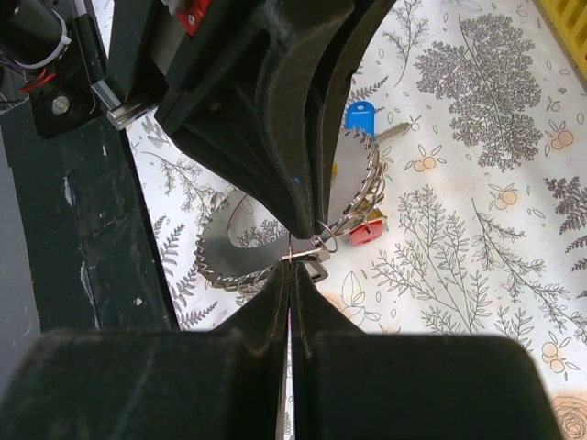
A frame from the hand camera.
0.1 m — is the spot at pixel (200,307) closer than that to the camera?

No.

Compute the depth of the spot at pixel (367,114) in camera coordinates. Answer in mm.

Estimated at 271 mm.

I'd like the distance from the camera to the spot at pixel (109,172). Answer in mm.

335 mm.

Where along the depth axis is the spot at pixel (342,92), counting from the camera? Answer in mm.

About 124 mm.

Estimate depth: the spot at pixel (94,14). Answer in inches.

Somewhere near 14.9 in.

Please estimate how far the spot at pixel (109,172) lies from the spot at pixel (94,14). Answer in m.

Close to 0.185 m.

